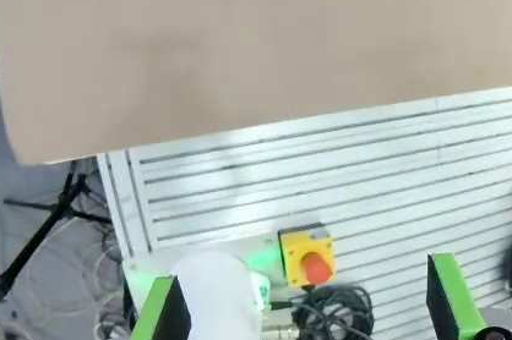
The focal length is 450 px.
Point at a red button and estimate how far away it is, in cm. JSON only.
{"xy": [315, 266], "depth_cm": 60.9}
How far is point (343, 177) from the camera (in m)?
0.691
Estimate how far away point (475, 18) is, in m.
0.538
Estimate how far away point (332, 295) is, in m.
0.710
